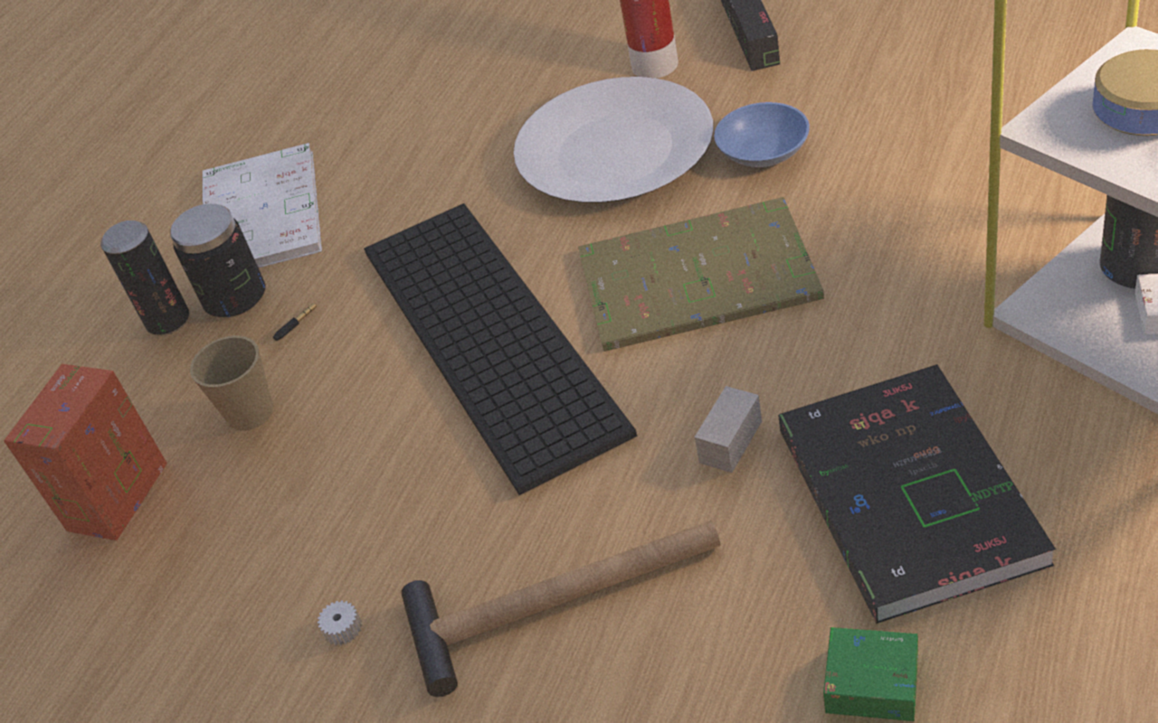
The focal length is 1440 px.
I want the one farther from the camera, the spot at (285, 137) or the jar at (217, 260).
a. the spot at (285, 137)
b. the jar at (217, 260)
a
I want the one farther from the camera, the gear at (339, 623) or the plate at (613, 139).
a. the gear
b. the plate
b
I want the one farther from the camera, the plug at (292, 323) or the spot at (1145, 582).
a. the plug at (292, 323)
b. the spot at (1145, 582)
a
